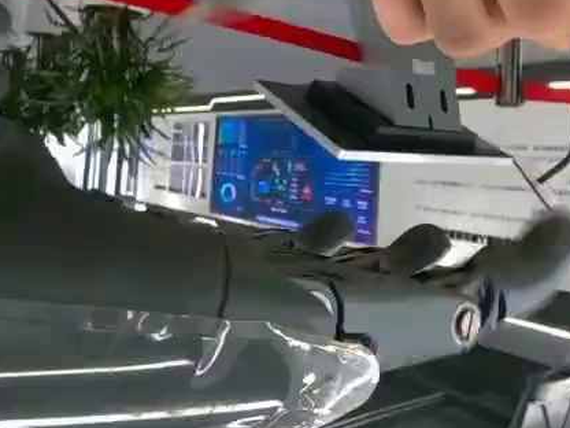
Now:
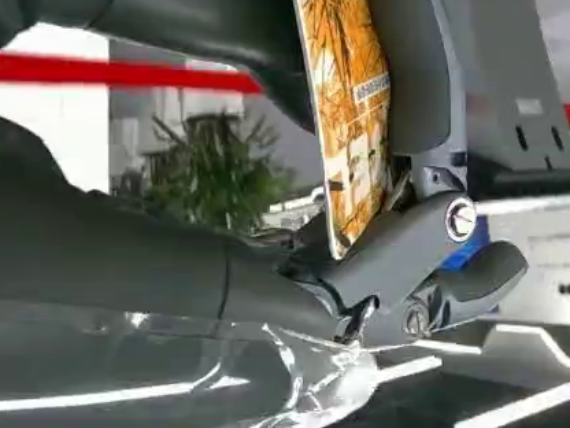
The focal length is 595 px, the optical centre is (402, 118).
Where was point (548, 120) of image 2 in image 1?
[439, 82]
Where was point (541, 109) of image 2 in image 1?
[434, 71]
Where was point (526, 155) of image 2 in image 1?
[411, 113]
